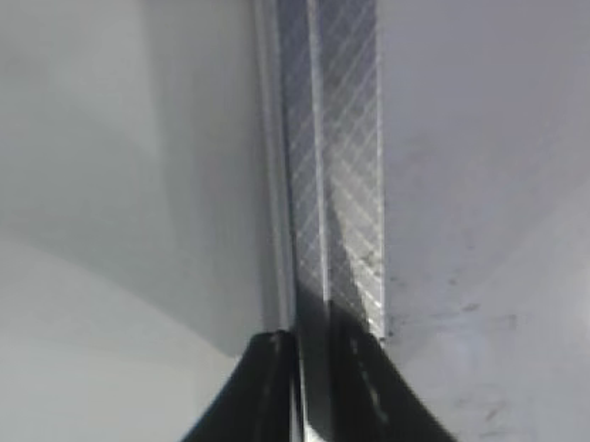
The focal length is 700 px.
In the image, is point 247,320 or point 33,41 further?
point 247,320

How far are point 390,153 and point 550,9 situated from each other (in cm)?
3.3

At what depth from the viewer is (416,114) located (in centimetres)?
10.9

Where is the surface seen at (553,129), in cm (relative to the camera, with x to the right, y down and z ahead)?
(4.3, -1.5, 11.6)

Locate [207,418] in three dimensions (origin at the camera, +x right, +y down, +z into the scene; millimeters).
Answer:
(-11, 25, 90)

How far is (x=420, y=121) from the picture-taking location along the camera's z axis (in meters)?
0.109

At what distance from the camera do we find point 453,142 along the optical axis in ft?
0.369

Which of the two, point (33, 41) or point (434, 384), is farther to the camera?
point (434, 384)

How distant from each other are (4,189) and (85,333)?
29 mm

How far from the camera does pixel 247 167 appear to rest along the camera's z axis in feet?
0.378

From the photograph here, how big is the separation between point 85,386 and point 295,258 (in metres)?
0.045

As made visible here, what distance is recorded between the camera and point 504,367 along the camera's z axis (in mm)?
133

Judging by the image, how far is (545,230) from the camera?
12.3 cm

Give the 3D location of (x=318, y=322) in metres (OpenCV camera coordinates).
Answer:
(0.004, 0.017, 0.116)

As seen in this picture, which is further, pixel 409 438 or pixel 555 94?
pixel 555 94

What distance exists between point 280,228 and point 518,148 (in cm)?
4.2

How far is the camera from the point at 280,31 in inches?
3.89

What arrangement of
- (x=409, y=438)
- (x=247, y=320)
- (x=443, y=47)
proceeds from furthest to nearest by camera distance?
1. (x=247, y=320)
2. (x=443, y=47)
3. (x=409, y=438)

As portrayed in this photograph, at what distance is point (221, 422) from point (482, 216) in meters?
0.058

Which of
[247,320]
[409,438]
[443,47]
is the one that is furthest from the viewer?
[247,320]

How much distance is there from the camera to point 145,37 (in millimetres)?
104

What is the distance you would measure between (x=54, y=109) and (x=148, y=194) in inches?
0.77

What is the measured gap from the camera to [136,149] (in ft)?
0.361
